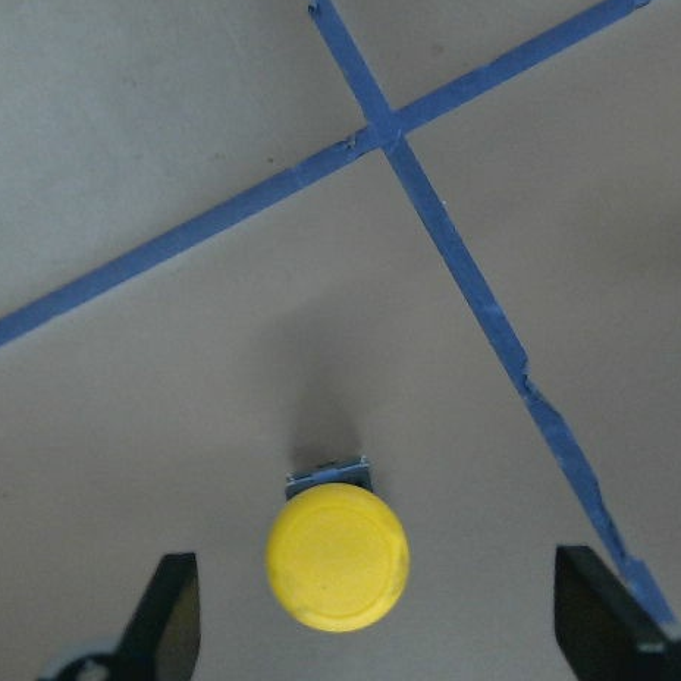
The real width of the yellow cap is roughly 39 millimeters.
The yellow cap lies at roughly 187 millimeters from the camera.
